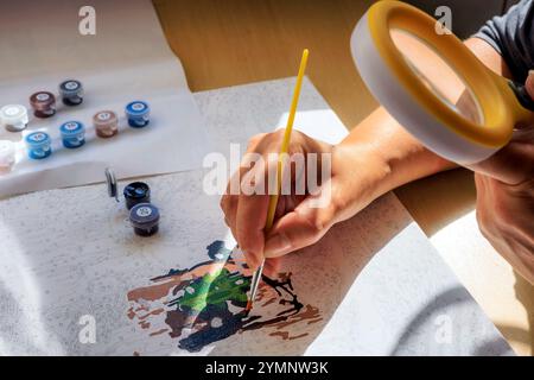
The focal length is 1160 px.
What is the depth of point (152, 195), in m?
0.94
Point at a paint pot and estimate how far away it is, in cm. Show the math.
Position in the image: (145, 219)
Edges: (141, 203), (148, 235)
Size in pixels = √((148 - 141)² + (235 - 203)²) = 33 px
Real size ≈ 2.5 cm
Distance from the camera = focal length × real size / size in pixels = 1160 × 2.5 / 33 = 87.9 cm
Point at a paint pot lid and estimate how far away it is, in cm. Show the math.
Position in the image: (112, 183)
Edges: (108, 168), (116, 201)
Size in pixels = √((116 - 108)² + (201 - 168)²) = 34 px
Real size ≈ 2.7 cm
Distance from the camera = focal length × real size / size in pixels = 1160 × 2.7 / 34 = 92.1 cm
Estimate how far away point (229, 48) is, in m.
1.12
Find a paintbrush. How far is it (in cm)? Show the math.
Position in the image: (278, 175)
Edges: (247, 312), (306, 49)
Size in pixels = √((306 - 247)² + (312 - 49)²) = 270 px
Real size ≈ 19.8 cm
Distance from the camera = focal length × real size / size in pixels = 1160 × 19.8 / 270 = 85.1 cm
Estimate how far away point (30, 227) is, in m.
0.90
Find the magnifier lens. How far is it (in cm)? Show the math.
Position in the image: (437, 75)
Edges: (393, 29), (483, 122)
Size in pixels = √((483 - 393)² + (122 - 29)²) = 129 px
Real size ≈ 8.0 cm
Distance from the camera = focal length × real size / size in pixels = 1160 × 8.0 / 129 = 71.9 cm
